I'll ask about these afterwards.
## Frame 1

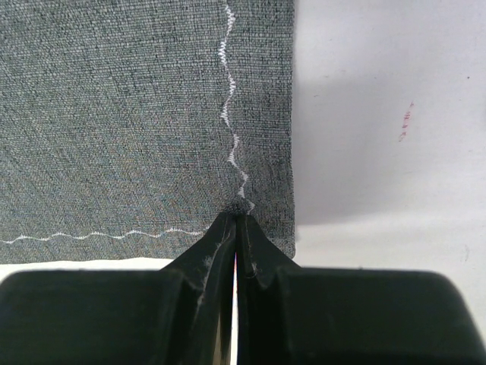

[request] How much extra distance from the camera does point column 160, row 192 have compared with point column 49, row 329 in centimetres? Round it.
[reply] My estimate is 10 cm.
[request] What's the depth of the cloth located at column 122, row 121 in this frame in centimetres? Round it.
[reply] Looks like 11 cm.
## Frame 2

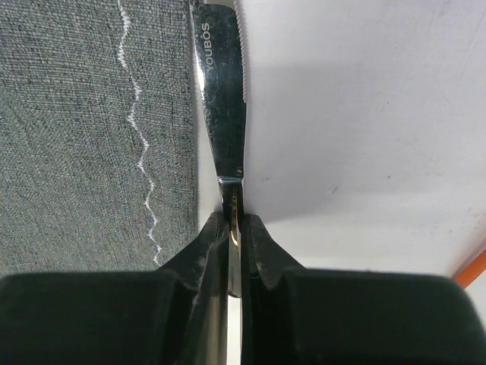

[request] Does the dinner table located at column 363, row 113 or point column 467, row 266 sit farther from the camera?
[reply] Point column 467, row 266, I'd say.
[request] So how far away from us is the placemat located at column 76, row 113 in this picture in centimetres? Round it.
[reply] 11 cm.
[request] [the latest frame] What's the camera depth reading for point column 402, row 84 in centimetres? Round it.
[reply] About 11 cm from the camera.
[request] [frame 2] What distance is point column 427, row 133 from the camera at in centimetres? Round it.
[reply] Point column 427, row 133 sits about 12 cm away.
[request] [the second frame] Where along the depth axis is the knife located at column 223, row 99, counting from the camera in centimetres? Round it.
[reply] That's 11 cm.
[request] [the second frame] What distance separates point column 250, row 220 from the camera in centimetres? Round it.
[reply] Roughly 13 cm from the viewpoint.
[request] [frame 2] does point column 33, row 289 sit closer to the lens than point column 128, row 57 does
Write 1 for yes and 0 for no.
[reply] 1
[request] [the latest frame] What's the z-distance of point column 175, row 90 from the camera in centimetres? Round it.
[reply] About 11 cm from the camera.
